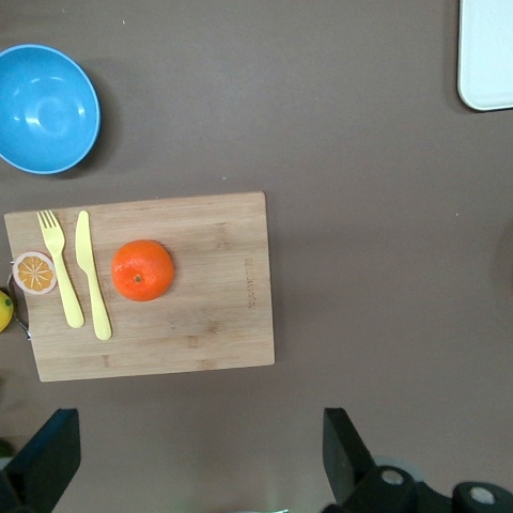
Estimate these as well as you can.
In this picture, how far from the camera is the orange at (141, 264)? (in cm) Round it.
about 48 cm
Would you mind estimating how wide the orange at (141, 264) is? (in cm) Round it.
about 7 cm
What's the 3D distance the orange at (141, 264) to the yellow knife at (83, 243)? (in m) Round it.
about 0.10 m
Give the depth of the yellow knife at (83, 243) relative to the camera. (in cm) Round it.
about 53 cm
